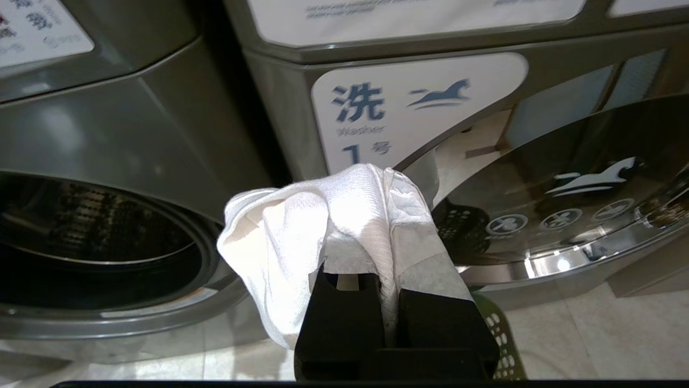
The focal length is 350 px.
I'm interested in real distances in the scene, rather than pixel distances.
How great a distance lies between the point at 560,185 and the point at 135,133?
1.534ft

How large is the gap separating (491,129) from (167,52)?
28.0cm

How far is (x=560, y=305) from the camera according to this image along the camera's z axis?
0.95m

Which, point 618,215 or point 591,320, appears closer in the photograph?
point 618,215

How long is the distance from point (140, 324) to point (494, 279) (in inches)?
28.17

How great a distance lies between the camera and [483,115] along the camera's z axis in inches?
11.77

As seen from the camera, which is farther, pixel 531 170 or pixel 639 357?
pixel 639 357

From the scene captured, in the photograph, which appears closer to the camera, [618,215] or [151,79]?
[151,79]

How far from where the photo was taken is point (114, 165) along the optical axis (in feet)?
1.08

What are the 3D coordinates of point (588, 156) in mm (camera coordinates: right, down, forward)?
(265, -41, 385)

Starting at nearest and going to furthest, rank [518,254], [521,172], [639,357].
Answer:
[521,172]
[518,254]
[639,357]

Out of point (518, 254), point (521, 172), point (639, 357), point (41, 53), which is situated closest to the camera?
point (41, 53)

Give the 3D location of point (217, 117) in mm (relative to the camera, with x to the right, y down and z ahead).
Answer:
(-122, -72, 330)

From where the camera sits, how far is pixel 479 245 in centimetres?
56.3

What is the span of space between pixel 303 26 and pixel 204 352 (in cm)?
98.2

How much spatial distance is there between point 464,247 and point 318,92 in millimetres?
395

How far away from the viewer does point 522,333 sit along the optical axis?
92.2 centimetres

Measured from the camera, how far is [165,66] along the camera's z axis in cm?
26.8

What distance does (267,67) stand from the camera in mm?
260

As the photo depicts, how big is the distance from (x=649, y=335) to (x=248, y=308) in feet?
3.28

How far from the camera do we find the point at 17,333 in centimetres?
64.7

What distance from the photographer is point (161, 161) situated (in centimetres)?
33.9

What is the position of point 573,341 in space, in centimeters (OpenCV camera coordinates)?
(58.6, 38.2, 90.2)
